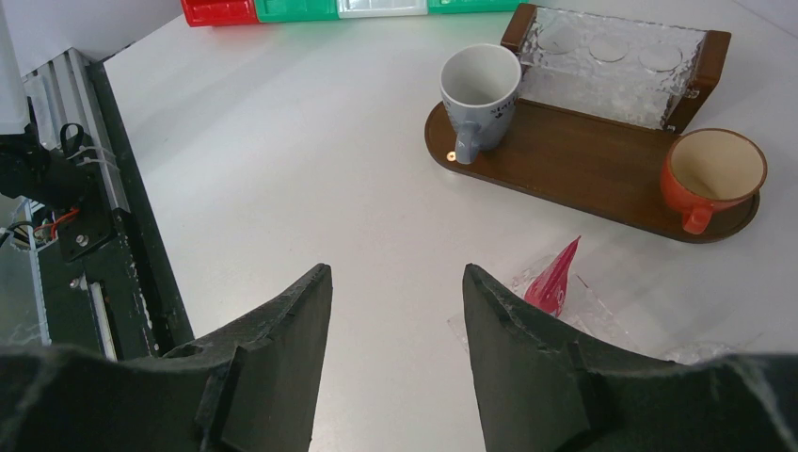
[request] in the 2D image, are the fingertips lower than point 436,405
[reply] No.
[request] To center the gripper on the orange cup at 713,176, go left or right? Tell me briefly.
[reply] To bring the tool in line with the orange cup at 713,176, nudge it right.
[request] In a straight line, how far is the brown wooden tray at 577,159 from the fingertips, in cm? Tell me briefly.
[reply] The separation between the fingertips and the brown wooden tray at 577,159 measures 30.7 centimeters.
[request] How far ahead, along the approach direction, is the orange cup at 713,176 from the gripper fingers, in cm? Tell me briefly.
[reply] The approach depth from the fingertips to the orange cup at 713,176 is about 15.2 centimeters.
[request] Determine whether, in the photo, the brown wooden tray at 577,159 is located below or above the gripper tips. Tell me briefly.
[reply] The brown wooden tray at 577,159 appears above the gripper tips in the photo.
